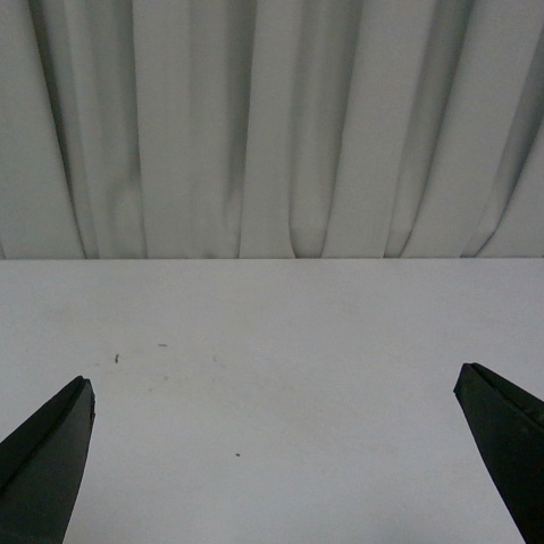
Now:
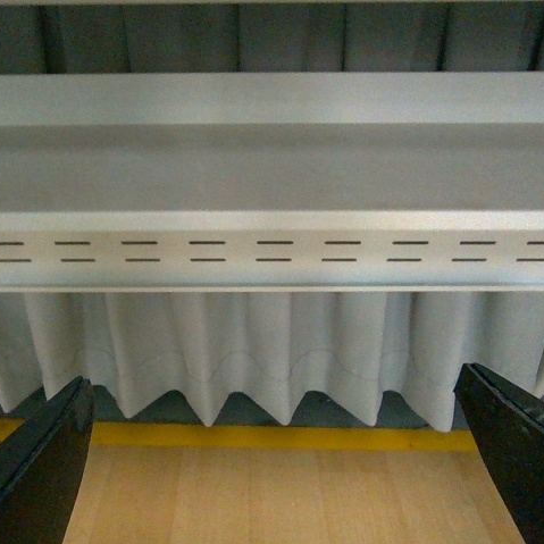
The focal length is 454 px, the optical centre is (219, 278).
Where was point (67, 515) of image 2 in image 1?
on the gripper
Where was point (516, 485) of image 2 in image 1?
on the gripper
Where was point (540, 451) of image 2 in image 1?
on the gripper
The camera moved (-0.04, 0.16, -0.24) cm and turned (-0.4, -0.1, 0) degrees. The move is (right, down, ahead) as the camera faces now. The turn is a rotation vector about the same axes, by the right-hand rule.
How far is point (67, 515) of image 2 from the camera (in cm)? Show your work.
Match in image 1: it moves with the camera, so can't triangulate
Estimated depth ≈ 9.1 cm
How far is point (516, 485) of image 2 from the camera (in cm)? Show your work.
Match in image 1: it moves with the camera, so can't triangulate
Estimated depth ≈ 8.3 cm
